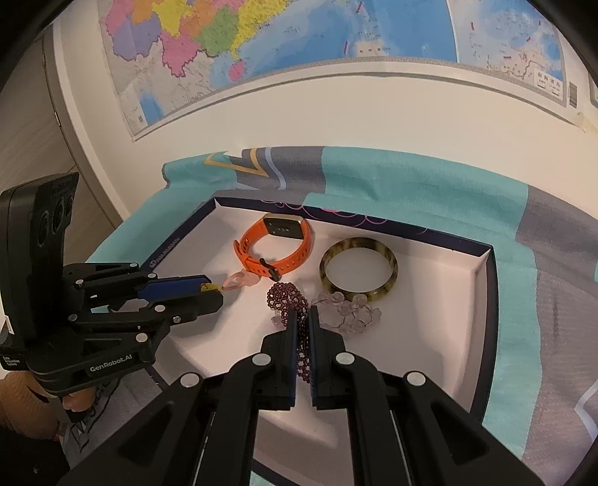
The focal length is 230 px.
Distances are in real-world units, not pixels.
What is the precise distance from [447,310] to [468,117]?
0.631ft

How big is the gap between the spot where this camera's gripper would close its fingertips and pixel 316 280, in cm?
5.8

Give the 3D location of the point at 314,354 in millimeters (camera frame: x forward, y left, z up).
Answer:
(84, -6, -37)

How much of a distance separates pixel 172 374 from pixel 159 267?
12.1 cm

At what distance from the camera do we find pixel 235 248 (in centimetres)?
20.6

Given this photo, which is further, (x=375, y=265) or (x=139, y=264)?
(x=139, y=264)

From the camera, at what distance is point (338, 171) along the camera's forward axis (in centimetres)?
26.4

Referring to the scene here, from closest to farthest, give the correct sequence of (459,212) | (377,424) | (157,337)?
1. (377,424)
2. (157,337)
3. (459,212)

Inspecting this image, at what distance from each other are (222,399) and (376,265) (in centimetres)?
15.4

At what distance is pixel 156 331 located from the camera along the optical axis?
0.11 metres

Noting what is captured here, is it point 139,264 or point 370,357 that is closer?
point 370,357

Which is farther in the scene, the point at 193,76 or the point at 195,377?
the point at 193,76

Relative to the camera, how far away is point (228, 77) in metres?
0.25

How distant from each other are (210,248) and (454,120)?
29.8 centimetres

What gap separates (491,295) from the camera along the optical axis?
0.363 feet

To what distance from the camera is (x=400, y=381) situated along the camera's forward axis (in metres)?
0.07

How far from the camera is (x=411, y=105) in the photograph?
18.0 cm

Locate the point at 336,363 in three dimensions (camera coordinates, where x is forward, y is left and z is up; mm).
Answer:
(74, -13, -36)

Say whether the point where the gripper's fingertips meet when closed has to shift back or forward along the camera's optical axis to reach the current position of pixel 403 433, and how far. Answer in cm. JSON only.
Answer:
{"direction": "back", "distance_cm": 7.7}

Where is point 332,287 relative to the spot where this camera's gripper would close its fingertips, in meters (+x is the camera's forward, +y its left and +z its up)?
(0.032, -0.022, 0.016)

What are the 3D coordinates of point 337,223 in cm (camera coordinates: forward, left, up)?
(19.7, -3.3, 3.1)

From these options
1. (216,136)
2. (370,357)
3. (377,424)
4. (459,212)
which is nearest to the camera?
(377,424)

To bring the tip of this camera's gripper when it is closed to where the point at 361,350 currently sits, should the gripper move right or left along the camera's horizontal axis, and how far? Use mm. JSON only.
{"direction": "right", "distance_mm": 38}

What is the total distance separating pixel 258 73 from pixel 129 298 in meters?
0.30

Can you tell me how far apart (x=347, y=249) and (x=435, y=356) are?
0.12m

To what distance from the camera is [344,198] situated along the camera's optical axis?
10.83 inches

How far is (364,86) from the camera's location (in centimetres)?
19.0
